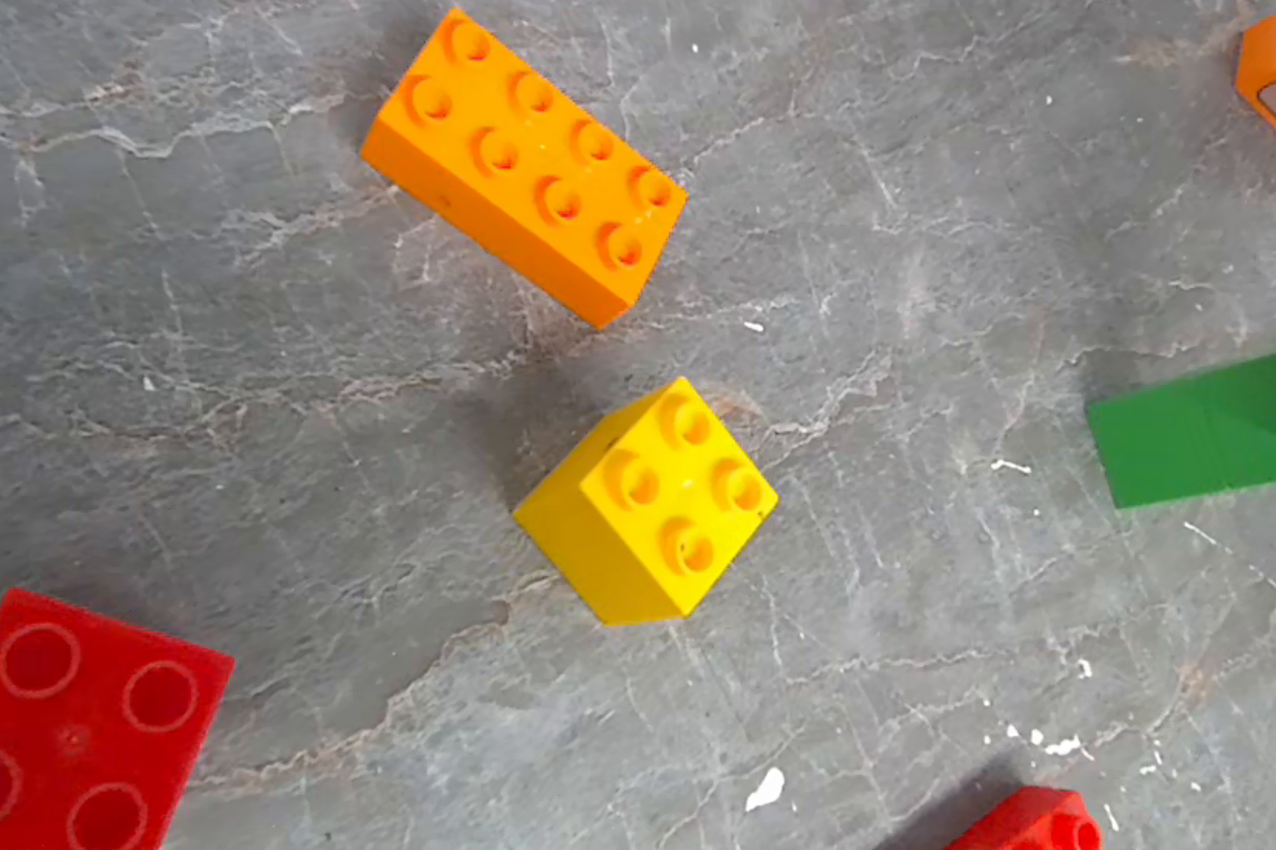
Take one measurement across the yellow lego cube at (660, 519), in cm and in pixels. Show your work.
True size ≈ 3.5 cm
Endpoints: (589, 436), (714, 583)
Apparent size = sqrt((714 - 589)^2 + (583 - 436)^2) = 193 px
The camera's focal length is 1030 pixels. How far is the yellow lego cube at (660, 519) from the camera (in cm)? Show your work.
Distance from the camera = focal length * true size / apparent size = 1030 * 3.5 / 193 = 18.7 cm
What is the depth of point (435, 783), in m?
0.201
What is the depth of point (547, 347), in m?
0.232
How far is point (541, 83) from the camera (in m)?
0.223
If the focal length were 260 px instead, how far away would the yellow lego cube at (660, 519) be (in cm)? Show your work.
Distance from the camera = focal length * true size / apparent size = 260 * 3.5 / 193 = 4.7 cm
